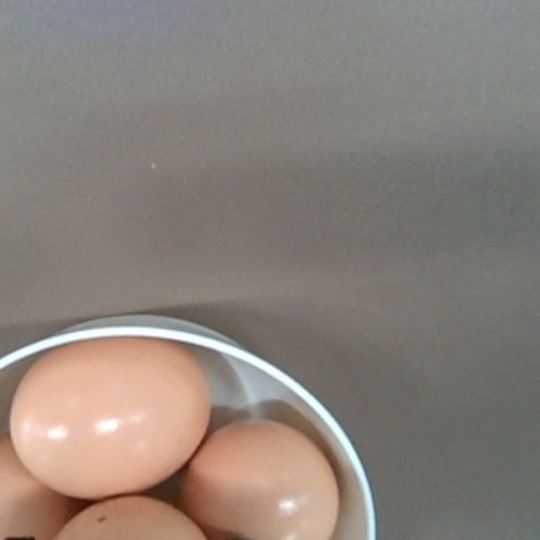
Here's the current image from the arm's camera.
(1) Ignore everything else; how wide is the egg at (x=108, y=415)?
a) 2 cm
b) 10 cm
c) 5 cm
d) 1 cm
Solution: c) 5 cm
